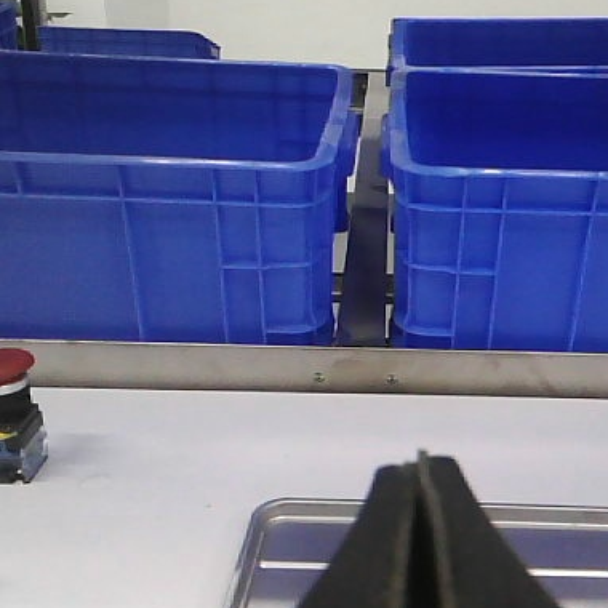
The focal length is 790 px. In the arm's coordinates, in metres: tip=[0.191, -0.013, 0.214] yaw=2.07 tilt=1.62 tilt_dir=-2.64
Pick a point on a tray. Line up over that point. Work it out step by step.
Tray: at (280, 564)
Spot straight below the gripper: below the image
Error right in the image ≈ -0.064 m
Error up in the image ≈ 0.252 m
Image right, in the arm's axes = (cos(yaw), sin(yaw)) = (cos(2.07), sin(2.07)) = (-0.479, 0.878)
Image up, in the arm's axes = (-sin(yaw), cos(yaw)) = (-0.878, -0.479)
Move = error right · image right + error up · image up = -0.064 · (-0.479, 0.878) + 0.252 · (-0.878, -0.479) = (-0.191, -0.177) m
Target = tip + move = (0.191, -0.013) + (-0.191, -0.177) = (0.000, -0.190) m
Distance to move = √((-0.191)² + (-0.177)²) = 0.260 m
Lined up already (within 0.02 m)? 0.260 ≥ 0.02, so no
